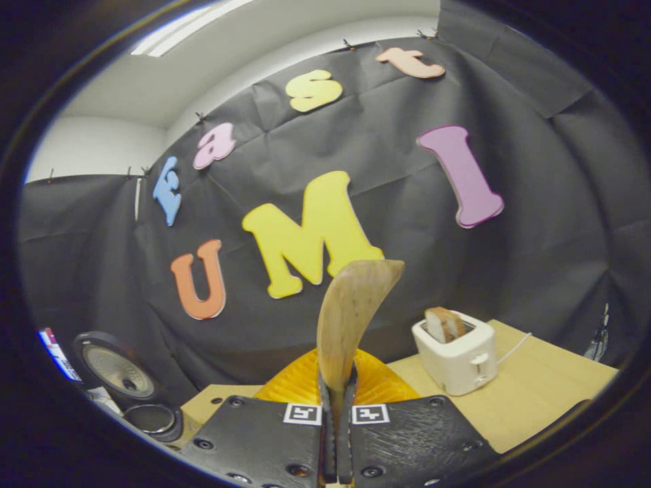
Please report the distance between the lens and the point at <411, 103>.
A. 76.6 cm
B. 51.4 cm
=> B. 51.4 cm
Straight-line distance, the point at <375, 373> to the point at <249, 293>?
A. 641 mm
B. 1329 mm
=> A. 641 mm
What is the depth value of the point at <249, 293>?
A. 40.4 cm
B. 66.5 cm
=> B. 66.5 cm
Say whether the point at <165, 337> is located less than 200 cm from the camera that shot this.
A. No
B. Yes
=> B. Yes
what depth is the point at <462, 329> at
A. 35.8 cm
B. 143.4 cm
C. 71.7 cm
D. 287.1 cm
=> A. 35.8 cm
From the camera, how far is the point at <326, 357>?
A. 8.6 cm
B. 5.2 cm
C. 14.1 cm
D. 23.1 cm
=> A. 8.6 cm
